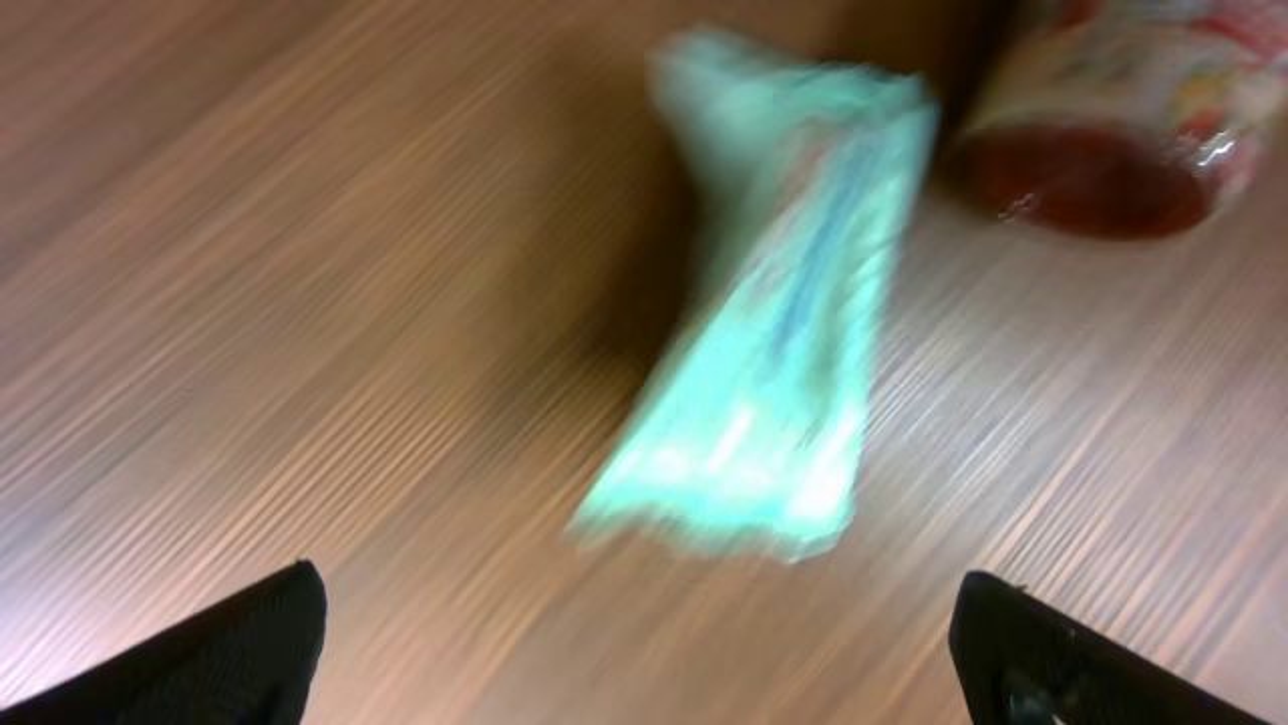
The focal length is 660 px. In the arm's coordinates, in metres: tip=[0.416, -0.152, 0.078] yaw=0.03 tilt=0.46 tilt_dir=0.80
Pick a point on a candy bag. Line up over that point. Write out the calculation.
Candy bag: at (801, 137)
Spot straight below the gripper: (530, 451)
Offset right in the picture: about 0.059 m
Offset up in the picture: about 0.080 m
Picture right, in the arm's axes = (cos(yaw), sin(yaw)) = (cos(0.03), sin(0.03)) = (1.000, 0.030)
Picture up, in the arm's axes = (-sin(yaw), cos(yaw)) = (-0.030, 1.000)
Move = offset right * picture right + offset up * picture up = 0.059 * (1.000, 0.030) + 0.080 * (-0.030, 1.000) = (0.057, 0.082) m
New position = tip + move = (0.416, -0.152) + (0.057, 0.082) = (0.473, -0.070) m
Distance to move = sqrt(0.057^2 + 0.082^2) = 0.100 m
Lined up before moving (within 0.02 m)? 0.100 >= 0.02, so no
